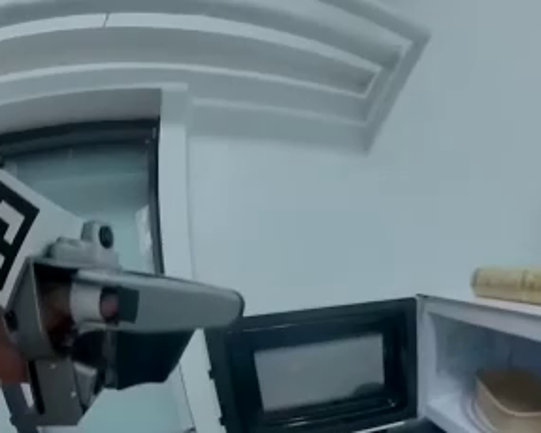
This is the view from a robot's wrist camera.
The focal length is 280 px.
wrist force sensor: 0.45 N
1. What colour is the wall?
pale blue-grey
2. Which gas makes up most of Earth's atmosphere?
nitrogen
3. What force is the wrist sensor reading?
0.45 N
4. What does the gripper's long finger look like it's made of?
grey plastic
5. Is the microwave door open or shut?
open
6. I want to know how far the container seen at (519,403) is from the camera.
Estimated at 23.4 cm.
